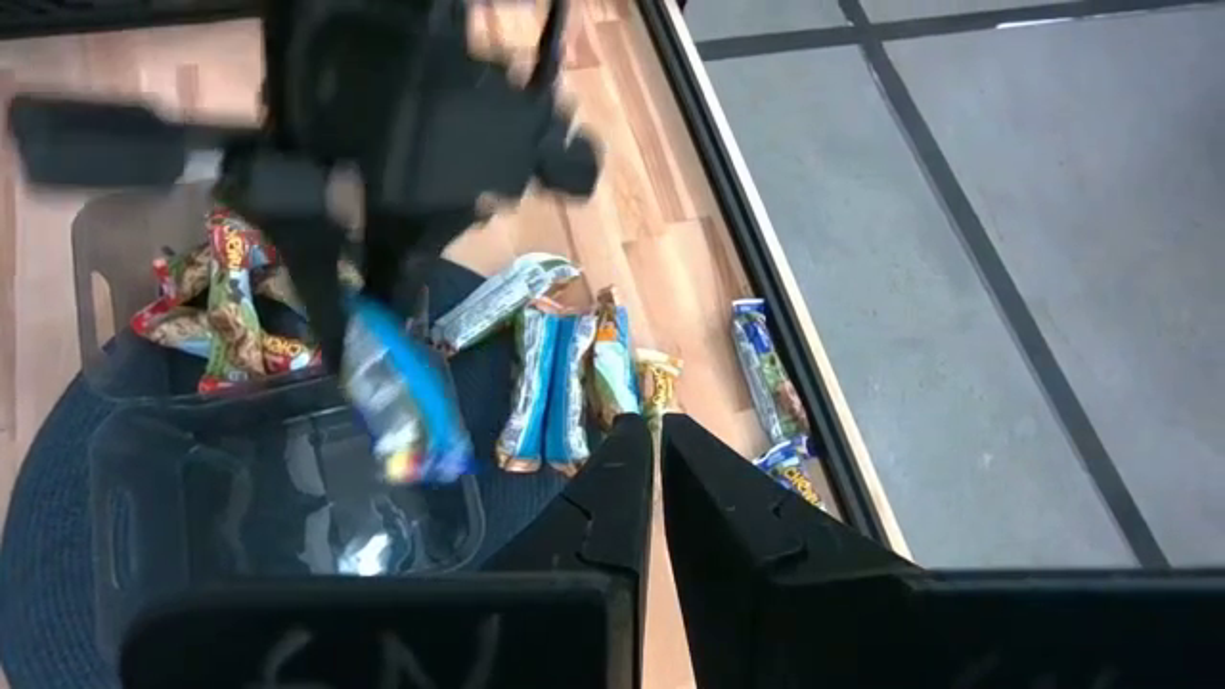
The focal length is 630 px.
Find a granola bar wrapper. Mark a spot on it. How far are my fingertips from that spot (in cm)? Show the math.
Where the fingertips would meet: pixel (670, 447), depth ≈ 10.9 cm
Granola bar wrapper: pixel (567, 450), depth ≈ 42.8 cm
Forward = object depth − fingertip depth = 42.8 − 10.9 = 31.9 cm
Right of the fingertips ≈ -3.9 cm
Down from the fingertips ≈ 5.7 cm
Total distance = √(forward² + right² + down²) = √(31.9² + (-3.9)² + 5.7²) = 32.6 cm
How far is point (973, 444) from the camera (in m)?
1.45
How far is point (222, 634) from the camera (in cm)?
3.4
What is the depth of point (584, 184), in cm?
26.4
